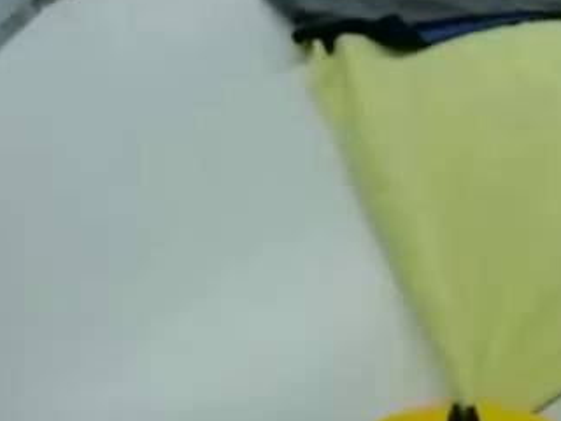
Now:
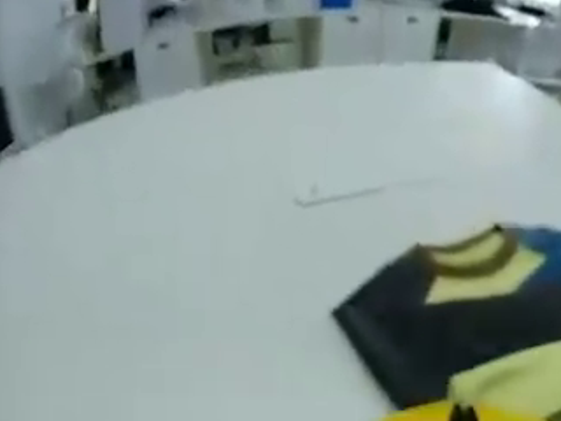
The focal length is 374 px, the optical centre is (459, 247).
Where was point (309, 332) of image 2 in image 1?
[203, 43]
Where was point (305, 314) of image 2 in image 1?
[205, 31]
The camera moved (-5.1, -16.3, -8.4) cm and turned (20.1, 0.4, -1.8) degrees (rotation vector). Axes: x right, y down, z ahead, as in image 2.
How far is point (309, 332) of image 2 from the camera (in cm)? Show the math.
In image 1: (203, 43)
Lens distortion: too large to triangulate
Depth by eye ≈ 32.8 cm
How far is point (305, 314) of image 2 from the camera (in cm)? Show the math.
In image 1: (205, 31)
Lens distortion: too large to triangulate
Depth by eye ≈ 34.1 cm
